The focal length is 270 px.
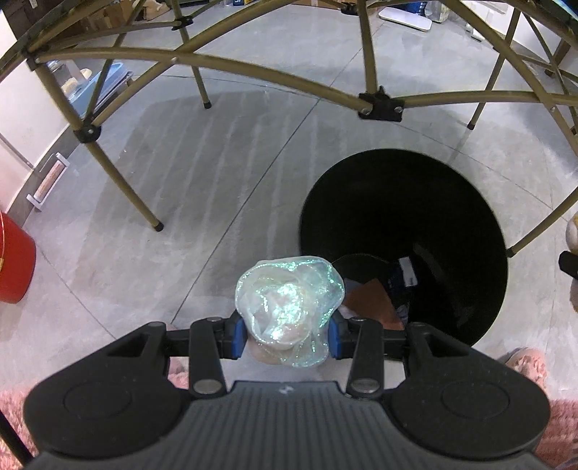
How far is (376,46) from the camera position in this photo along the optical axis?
2.893 ft

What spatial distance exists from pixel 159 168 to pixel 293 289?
666 millimetres

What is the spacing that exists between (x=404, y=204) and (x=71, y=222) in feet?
2.761

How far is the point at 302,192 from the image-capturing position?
1.903 ft

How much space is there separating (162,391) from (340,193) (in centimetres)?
28.7

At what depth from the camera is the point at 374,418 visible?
4.7 centimetres

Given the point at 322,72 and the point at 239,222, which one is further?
the point at 322,72

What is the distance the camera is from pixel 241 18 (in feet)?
0.567

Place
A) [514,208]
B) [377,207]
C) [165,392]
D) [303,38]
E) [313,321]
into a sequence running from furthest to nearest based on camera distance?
[303,38] → [514,208] → [377,207] → [313,321] → [165,392]

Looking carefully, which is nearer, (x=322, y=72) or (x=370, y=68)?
(x=370, y=68)

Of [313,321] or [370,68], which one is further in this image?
[370,68]

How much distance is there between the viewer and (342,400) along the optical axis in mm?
54

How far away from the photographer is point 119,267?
21.14 inches

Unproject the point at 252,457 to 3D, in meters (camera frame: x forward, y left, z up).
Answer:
(0.037, 0.006, -0.039)

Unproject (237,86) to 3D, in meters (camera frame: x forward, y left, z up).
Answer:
(0.773, 0.167, 0.509)

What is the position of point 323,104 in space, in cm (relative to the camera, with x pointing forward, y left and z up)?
(70.4, -10.1, 39.7)

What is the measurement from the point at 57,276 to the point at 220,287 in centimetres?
51.0

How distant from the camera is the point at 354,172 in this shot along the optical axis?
11.37 inches

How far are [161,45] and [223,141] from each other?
105.3 centimetres

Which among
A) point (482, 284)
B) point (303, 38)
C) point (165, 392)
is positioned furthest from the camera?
point (303, 38)

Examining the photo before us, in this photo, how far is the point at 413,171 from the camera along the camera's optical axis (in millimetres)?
287

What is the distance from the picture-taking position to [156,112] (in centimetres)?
76.3

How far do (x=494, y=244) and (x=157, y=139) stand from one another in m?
0.835
